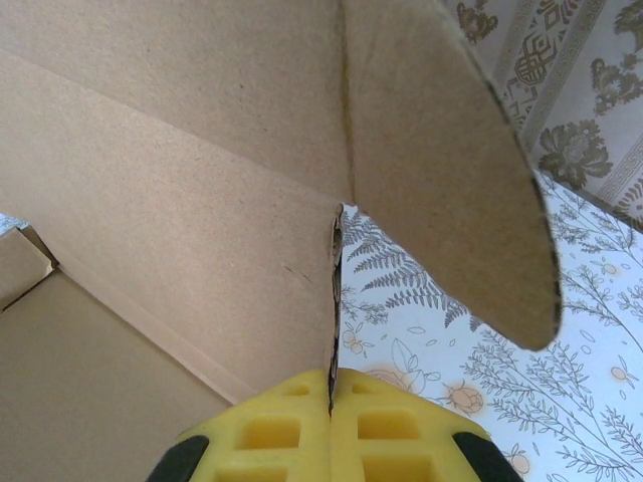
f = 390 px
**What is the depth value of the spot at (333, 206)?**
2.8 inches

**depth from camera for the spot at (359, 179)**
2.6 inches

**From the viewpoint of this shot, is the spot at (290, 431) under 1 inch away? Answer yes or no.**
no

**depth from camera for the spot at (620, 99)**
12.4 inches

